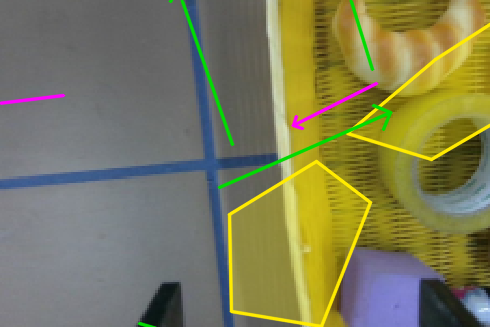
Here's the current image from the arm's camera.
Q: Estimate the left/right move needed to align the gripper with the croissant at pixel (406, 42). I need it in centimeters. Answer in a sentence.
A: With respect to the gripper tips, the lateral displacement of the croissant at pixel (406, 42) is 9.0cm right.
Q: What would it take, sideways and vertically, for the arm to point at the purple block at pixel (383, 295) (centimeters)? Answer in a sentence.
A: Before approaching the purple block at pixel (383, 295), the arm must first move 7.5cm right and 6.8cm down.
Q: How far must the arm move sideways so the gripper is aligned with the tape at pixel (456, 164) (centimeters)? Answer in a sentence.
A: To line the gripper up with the tape at pixel (456, 164), it needs to move 15.6cm right.
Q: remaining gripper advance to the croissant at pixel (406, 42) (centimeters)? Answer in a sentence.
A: Looking down the gripper's axis, the fingertips are behind the croissant at pixel (406, 42) by 14.8cm.
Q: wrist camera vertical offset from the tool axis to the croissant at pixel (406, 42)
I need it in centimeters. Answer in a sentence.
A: In end-effector coordinates, the vertical delta from the gripper's pointing axis to the croissant at pixel (406, 42) is 12.5cm up.
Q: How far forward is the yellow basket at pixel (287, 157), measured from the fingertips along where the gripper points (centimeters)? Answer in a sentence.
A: Along the gripper's pointing direction, the yellow basket at pixel (287, 157) lies ahead of the fingertips by 11.5cm.
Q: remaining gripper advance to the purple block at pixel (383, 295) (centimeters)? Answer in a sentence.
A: The purple block at pixel (383, 295) lies ahead of the gripper tips, along the gripper axis, by 13.3cm.
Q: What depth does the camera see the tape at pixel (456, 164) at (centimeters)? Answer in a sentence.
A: In camera coordinates, the tape at pixel (456, 164) has a depth of 35.0cm.
